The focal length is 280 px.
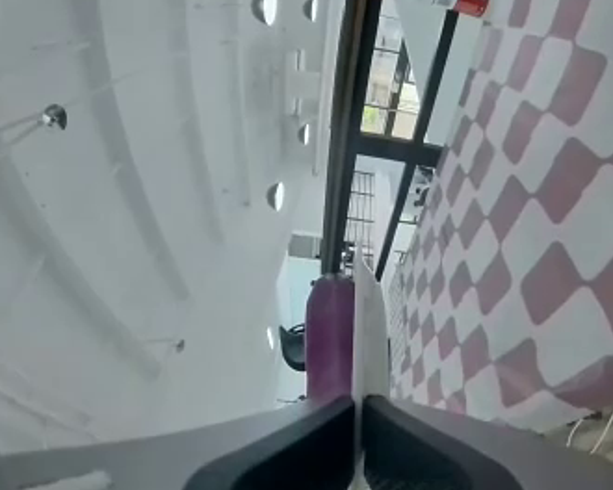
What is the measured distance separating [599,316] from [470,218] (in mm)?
324

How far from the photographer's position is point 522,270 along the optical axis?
0.930ft

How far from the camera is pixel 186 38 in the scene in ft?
11.757

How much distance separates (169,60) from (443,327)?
460.9 cm

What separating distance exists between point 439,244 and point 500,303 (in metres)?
0.296

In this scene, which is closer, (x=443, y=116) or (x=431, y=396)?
(x=431, y=396)

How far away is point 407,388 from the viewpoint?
0.671 m

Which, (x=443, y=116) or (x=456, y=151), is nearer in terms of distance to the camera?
(x=456, y=151)

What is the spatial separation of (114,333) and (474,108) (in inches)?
167.33

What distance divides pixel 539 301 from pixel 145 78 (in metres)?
4.424

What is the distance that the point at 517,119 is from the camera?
1.053 ft

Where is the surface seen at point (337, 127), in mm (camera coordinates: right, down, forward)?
(77, -329, 755)

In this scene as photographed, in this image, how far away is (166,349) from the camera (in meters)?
4.094

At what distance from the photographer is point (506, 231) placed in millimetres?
335

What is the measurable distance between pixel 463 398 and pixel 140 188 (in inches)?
164.21

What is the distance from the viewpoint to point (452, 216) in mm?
546

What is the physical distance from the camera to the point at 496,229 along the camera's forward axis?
36.1 centimetres

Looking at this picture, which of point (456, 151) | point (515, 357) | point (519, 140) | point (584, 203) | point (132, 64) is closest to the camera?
point (584, 203)

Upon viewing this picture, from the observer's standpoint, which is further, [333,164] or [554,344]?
[333,164]

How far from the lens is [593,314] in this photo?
163 millimetres

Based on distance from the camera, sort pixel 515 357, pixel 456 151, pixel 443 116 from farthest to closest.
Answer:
pixel 443 116, pixel 456 151, pixel 515 357

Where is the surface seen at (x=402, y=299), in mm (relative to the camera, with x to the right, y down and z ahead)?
(316, 183, 885)

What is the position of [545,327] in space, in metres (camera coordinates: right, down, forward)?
(0.253, 0.087, 0.225)
